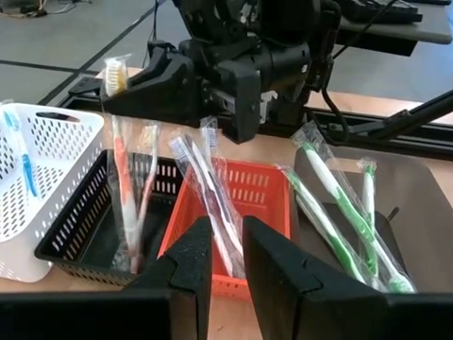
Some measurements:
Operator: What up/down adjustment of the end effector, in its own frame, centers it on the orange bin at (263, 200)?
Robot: The up/down offset of the orange bin at (263, 200) from the tool axis, in gripper coordinates, is 10.1cm down.
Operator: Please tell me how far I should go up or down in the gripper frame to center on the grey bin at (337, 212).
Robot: In the tool frame, the vertical correction needed to align with the grey bin at (337, 212) is 9.2cm down.
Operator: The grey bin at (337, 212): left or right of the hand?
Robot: From what I can see, right.
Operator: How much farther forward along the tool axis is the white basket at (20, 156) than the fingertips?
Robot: About 25.6cm, forward only.
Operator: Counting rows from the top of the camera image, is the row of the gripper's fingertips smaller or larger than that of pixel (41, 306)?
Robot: The row number is smaller for the gripper's fingertips.
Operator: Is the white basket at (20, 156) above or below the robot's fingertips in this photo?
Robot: The white basket at (20, 156) appears above the robot's fingertips in the photo.
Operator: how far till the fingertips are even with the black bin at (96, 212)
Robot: Close to 21.8cm.
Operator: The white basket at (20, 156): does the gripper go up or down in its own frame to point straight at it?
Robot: For pointing at the white basket at (20, 156), the required vertical shift in the gripper frame is down.
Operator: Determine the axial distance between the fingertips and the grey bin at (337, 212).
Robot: Something like 19.1cm.
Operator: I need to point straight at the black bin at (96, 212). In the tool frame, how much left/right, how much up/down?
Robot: The alignment correction needed for the black bin at (96, 212) in gripper coordinates is 12.6cm to the left and 10.7cm down.
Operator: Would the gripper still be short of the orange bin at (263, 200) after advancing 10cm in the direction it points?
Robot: yes
